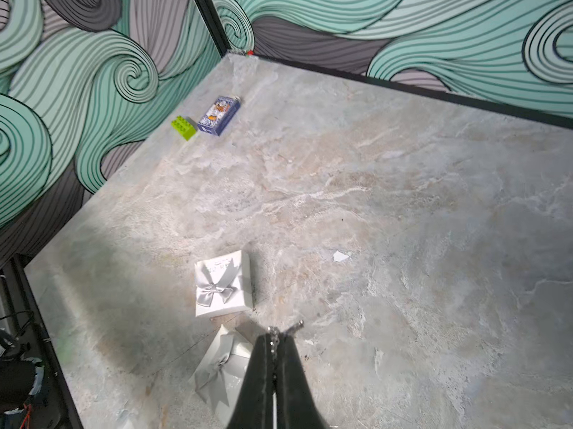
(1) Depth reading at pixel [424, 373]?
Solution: 27.3 cm
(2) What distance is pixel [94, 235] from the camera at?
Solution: 48.6 cm
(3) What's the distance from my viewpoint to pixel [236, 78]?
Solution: 61.0 cm
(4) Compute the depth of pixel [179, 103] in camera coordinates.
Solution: 68.5 cm
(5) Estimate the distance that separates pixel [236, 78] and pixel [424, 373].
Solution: 65.4 cm
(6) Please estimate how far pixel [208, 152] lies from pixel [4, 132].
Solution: 39.8 cm
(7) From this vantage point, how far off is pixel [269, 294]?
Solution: 34.7 cm
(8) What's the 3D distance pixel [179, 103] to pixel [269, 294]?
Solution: 60.6 cm
